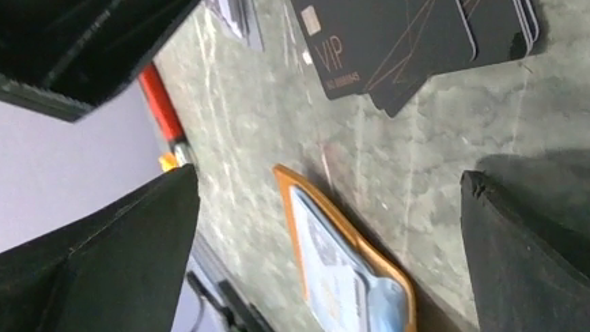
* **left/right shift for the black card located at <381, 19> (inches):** 0.5 right
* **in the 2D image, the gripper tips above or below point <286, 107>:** below
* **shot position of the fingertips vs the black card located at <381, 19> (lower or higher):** lower
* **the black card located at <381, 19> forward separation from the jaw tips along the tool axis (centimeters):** 3.8
